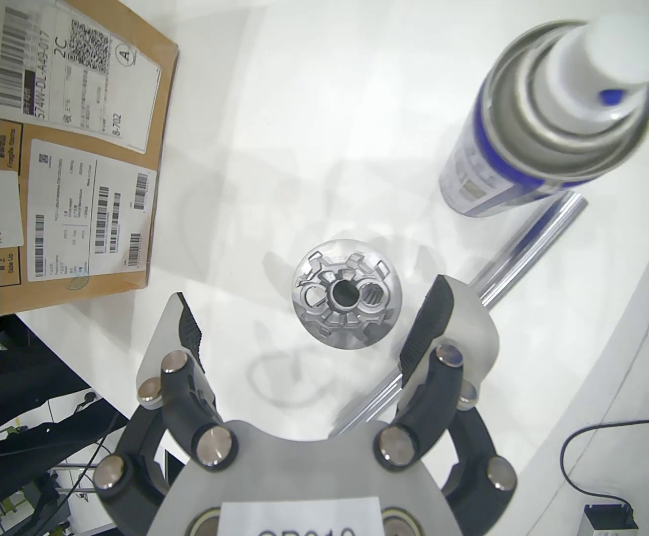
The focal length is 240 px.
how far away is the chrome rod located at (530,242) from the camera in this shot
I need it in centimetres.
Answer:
13.7 cm, roughly.
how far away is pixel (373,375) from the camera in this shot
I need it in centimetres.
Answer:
19.2 cm, roughly.
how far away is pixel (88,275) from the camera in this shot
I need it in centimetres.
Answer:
20.6 cm, roughly.
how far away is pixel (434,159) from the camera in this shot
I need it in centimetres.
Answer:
15.4 cm, roughly.
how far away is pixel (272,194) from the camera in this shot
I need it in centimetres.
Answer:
19.9 cm, roughly.
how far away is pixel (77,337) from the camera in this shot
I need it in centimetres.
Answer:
33.8 cm, roughly.
